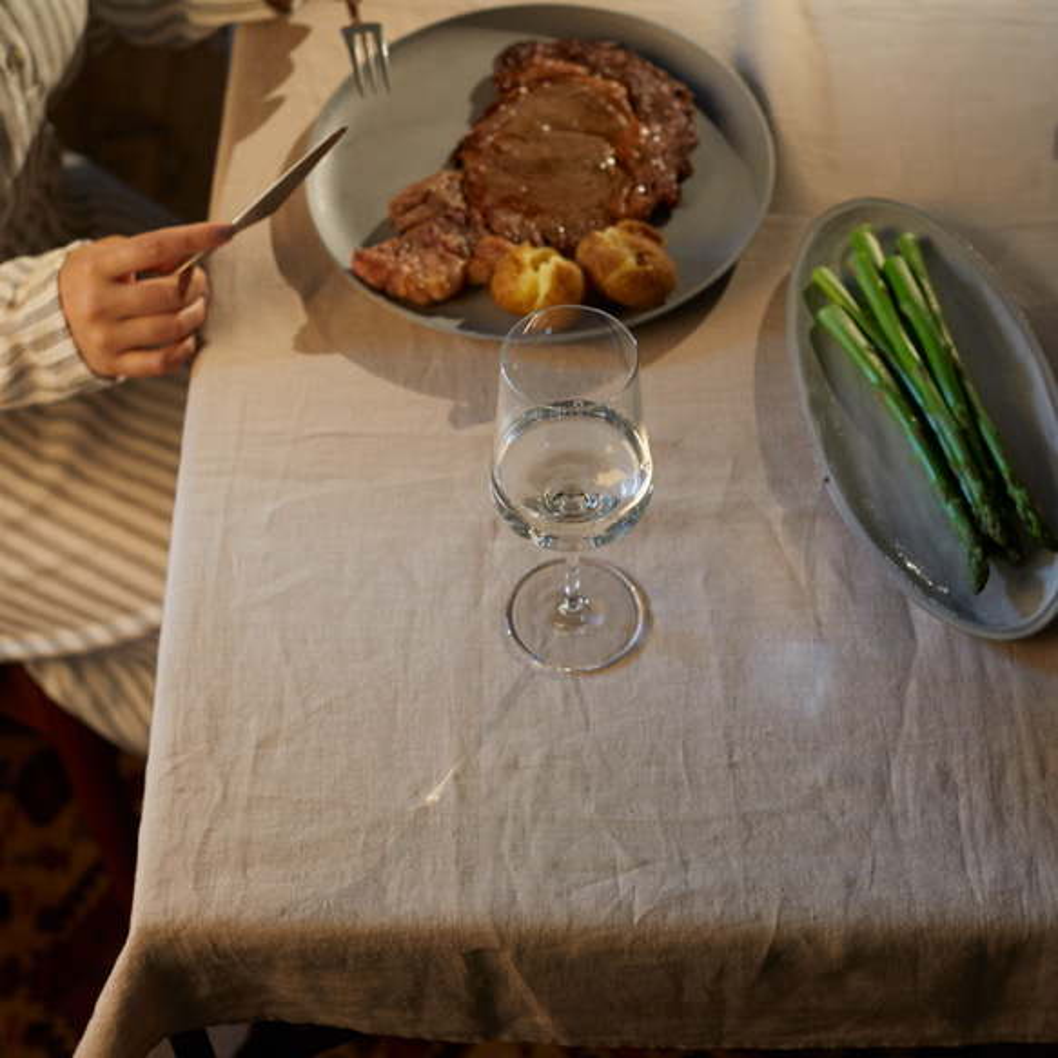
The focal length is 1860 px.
**Question:** I'd like the distance from the camera to the silver knife at pixel (x=273, y=195). Measure in mm. A rough figure will do. Reply in plain English.
**Answer:** It's 960 millimetres away.

**Question:** What's the depth of the asparagus spear at pixel (x=928, y=398) in this frame in mm? A rough figure will do. Reply in plain English.
**Answer:** 909 millimetres or so.

**Question:** what depth is the bundle of asparagus at pixel (x=931, y=396) at
Measure in mm. A rough figure will do. Reply in plain English.
**Answer:** 908 millimetres, roughly.

**Question:** What distance separates the steak at pixel (x=541, y=167) from the camera in mm? A rough figure will do. Reply in plain English.
**Answer:** It's roughly 1012 millimetres from the lens.

